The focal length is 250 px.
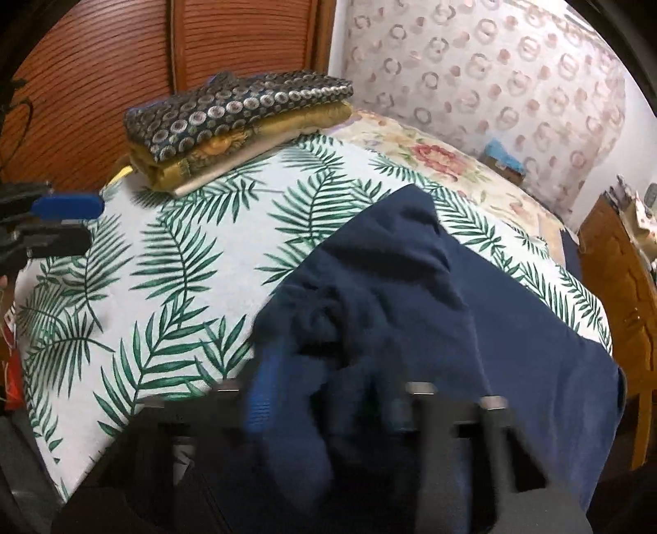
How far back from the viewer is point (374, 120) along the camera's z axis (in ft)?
3.68

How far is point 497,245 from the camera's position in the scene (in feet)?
0.73

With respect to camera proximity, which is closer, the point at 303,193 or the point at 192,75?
the point at 303,193

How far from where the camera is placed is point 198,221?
0.20 metres

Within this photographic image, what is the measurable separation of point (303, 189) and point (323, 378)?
0.606 feet

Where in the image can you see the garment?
(472,312)

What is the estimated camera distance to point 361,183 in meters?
0.26

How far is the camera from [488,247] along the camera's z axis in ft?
0.72

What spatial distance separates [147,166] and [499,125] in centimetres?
203.1

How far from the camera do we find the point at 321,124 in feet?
1.04

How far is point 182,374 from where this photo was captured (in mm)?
125

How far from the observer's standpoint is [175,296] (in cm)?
15.8

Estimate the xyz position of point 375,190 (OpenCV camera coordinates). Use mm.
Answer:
(56, -86, 253)

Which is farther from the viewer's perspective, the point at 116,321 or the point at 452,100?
the point at 452,100

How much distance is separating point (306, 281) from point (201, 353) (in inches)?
3.07

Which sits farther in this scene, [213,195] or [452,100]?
[452,100]

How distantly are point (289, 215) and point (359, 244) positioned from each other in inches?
3.46

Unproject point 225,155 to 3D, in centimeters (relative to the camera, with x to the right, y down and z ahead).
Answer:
(-10.3, -12.6, 24.0)

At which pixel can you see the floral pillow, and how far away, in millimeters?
[435,156], 979 millimeters
